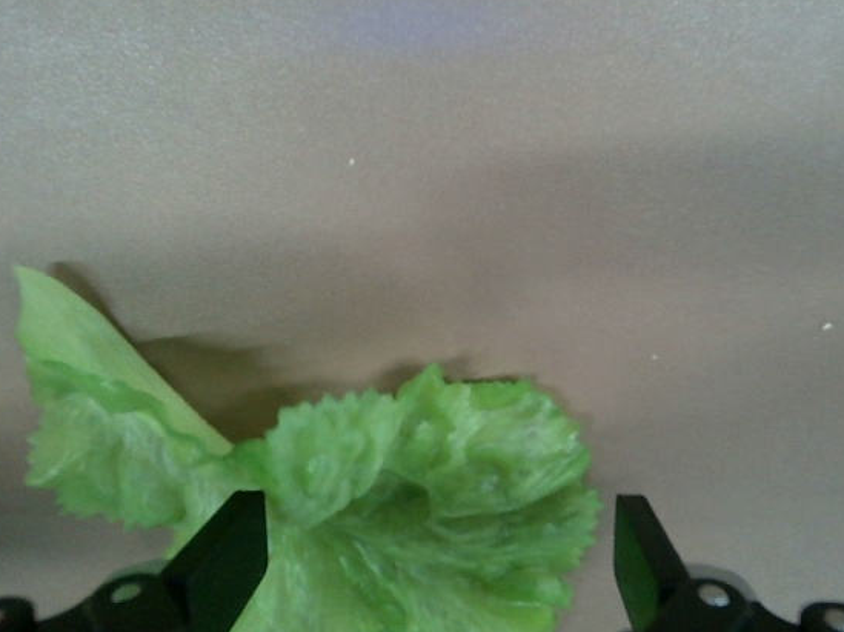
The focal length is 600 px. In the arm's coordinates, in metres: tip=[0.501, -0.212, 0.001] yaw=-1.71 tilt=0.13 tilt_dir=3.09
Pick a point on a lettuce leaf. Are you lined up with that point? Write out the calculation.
Lettuce leaf: pixel (397, 511)
Spot straight below the gripper: (445, 508)
Error right in the image ≈ -0.012 m
Error up in the image ≈ 0.004 m
Image right, in the arm's axes = (cos(yaw), sin(yaw)) = (cos(-1.71), sin(-1.71)) = (-0.139, -0.990)
Image up, in the arm's axes = (-sin(yaw), cos(yaw)) = (0.990, -0.139)
Move = error right × image right + error up × image up = -0.012 × (-0.139, -0.990) + 0.004 × (0.990, -0.139) = (0.006, 0.011) m
New position = tip + move = (0.501, -0.212) + (0.006, 0.011) = (0.507, -0.201) m
Distance to move = √(0.006² + 0.011²) = 0.013 m
Lined up (within 0.02 m)? 0.013 < 0.02, so yes
